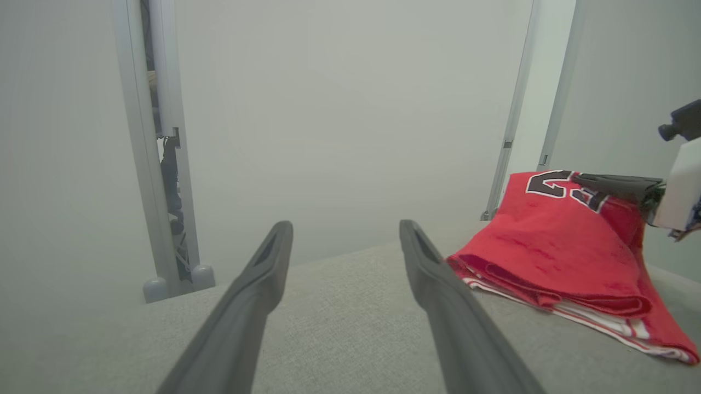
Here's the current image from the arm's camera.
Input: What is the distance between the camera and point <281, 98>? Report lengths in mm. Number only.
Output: 522
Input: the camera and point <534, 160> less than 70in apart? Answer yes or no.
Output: Yes.
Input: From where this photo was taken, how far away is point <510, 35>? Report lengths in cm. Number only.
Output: 81.3
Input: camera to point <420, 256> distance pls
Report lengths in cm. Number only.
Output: 8.5
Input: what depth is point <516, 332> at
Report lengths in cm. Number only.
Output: 21.5
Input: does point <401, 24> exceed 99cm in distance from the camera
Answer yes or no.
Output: No.
